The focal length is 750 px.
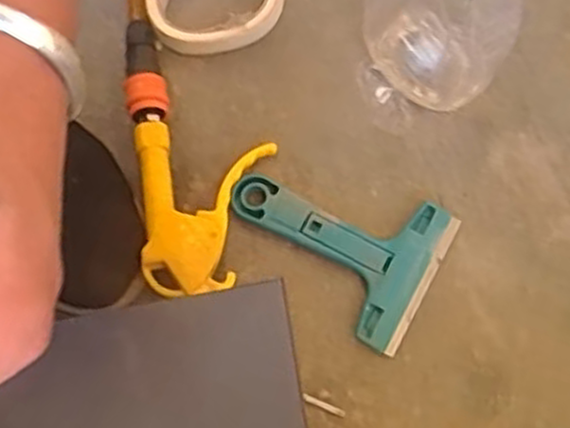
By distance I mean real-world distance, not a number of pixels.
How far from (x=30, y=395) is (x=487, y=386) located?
0.280m

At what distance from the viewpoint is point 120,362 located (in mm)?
304

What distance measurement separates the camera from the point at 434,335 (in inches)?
18.74

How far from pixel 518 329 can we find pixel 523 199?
8.8cm

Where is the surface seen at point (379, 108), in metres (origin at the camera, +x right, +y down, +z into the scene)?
(0.067, -0.075, 0.529)

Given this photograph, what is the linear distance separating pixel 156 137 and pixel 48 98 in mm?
303

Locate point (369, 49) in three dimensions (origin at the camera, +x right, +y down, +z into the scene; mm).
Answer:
(61, -117, 528)

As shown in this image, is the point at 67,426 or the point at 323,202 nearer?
the point at 67,426

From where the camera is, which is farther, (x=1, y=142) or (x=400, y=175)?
(x=400, y=175)

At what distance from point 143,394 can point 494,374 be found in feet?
0.821

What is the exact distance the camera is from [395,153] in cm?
51.9

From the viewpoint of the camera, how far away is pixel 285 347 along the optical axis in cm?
30.2

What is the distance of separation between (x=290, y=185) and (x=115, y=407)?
0.780 ft

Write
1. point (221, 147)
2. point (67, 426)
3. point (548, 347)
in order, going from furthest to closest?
point (221, 147) > point (548, 347) > point (67, 426)

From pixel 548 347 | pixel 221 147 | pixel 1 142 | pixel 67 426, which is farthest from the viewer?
pixel 221 147

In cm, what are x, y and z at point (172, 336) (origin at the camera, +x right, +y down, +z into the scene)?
(-4.4, 4.8, 30.6)

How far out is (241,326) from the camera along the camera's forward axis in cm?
30.4

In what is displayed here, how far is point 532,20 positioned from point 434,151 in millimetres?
133

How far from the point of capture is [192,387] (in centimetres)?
30.3

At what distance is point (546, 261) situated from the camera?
1.590 ft

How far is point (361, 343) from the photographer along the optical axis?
0.476 m

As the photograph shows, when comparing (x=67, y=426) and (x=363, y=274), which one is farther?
(x=363, y=274)

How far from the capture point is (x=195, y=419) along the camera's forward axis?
0.301 meters
